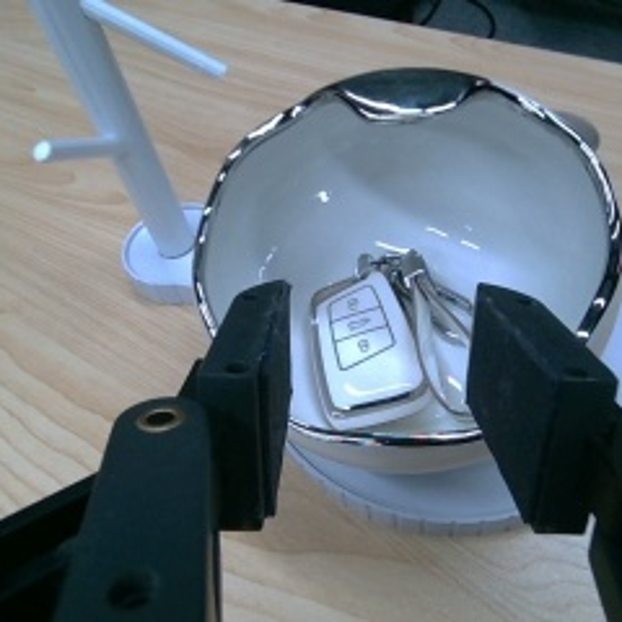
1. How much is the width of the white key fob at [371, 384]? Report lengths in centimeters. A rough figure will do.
About 4 centimeters.
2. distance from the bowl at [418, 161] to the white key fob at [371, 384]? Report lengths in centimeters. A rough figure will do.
About 9 centimeters.
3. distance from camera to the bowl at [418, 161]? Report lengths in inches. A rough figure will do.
About 9 inches.
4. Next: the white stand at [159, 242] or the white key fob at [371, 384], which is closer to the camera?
The white key fob.
